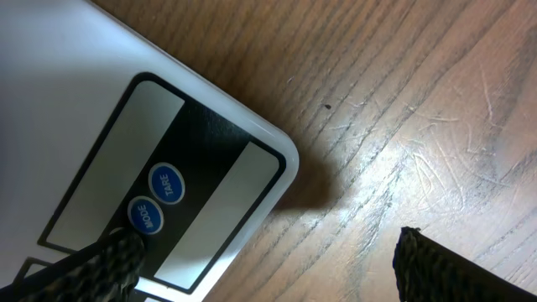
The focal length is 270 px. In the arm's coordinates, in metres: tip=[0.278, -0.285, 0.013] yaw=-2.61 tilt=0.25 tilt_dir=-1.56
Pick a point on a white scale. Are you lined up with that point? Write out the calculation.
White scale: pixel (137, 150)
Spot straight below the gripper: (261, 216)
Gap right in the picture ≈ -0.041 m
Gap up in the picture ≈ 0.035 m
Picture right, in the arm's axes = (cos(yaw), sin(yaw)) = (cos(-2.61), sin(-2.61)) = (-0.862, -0.507)
Picture up, in the arm's axes = (-sin(yaw), cos(yaw)) = (0.507, -0.862)
Move = gap right * picture right + gap up * picture up = -0.041 * (-0.862, -0.507) + 0.035 * (0.507, -0.862) = (0.053, -0.009) m
Goal = tip + move = (0.278, -0.285) + (0.053, -0.009) = (0.331, -0.294) m
Length of the move = sqrt(0.053^2 + (-0.009)^2) = 0.054 m
Lined up (within 0.02 m)? 0.054 >= 0.02, so no
